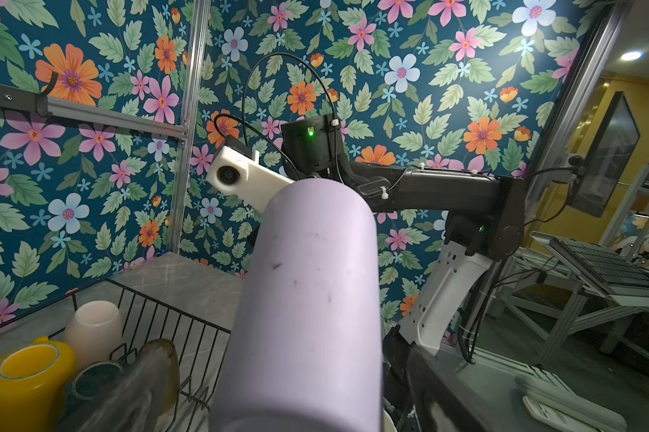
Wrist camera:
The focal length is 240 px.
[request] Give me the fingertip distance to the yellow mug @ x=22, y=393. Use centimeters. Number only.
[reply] 35.8
